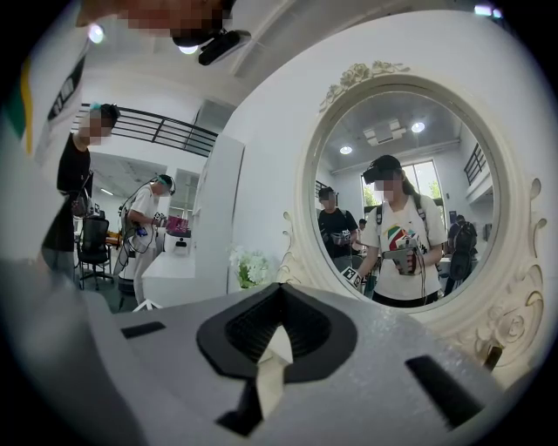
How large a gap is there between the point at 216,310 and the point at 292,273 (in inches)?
13.62

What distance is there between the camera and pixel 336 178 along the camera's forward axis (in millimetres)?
355

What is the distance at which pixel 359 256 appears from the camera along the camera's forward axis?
0.272 m

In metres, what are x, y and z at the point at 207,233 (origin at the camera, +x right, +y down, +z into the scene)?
(-0.521, 0.098, 0.879)

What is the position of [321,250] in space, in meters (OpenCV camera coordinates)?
(0.111, 0.083, 0.340)

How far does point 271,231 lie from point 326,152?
361 mm

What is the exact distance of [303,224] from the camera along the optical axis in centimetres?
36.6

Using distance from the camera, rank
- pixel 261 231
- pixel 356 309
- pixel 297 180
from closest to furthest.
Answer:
pixel 356 309 → pixel 297 180 → pixel 261 231

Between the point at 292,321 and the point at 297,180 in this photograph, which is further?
the point at 297,180

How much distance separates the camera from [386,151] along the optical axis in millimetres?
247

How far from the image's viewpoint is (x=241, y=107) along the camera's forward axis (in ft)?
5.897

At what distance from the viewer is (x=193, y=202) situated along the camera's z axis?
3018mm

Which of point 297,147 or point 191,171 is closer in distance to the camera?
point 297,147

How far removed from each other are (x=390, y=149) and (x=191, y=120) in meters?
5.190

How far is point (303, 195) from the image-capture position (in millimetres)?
388

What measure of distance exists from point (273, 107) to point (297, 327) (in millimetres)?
1112

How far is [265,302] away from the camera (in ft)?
0.264

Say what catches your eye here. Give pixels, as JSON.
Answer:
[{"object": "mirror", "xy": [409, 200]}]
